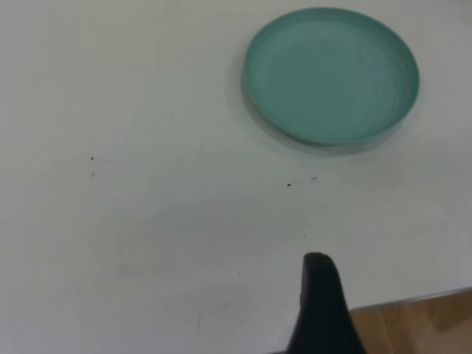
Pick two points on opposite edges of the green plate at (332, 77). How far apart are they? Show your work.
Physical size ≈ 19.8 cm
Opposite edges: (244, 68), (419, 83)
Size in pixels = √((419 − 244)² + (83 − 68)²) = 176 px
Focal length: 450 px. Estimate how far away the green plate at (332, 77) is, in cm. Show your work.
Depth = focal length × physical size ÷ size in pixels = 450 × 19.8 ÷ 176 = 50.6 cm
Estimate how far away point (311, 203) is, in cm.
46.2
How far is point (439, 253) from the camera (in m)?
0.441
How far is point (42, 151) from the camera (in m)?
0.487
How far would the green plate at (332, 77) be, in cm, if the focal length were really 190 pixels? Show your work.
Depth = focal length × physical size ÷ size in pixels = 190 × 19.8 ÷ 176 = 21.4 cm
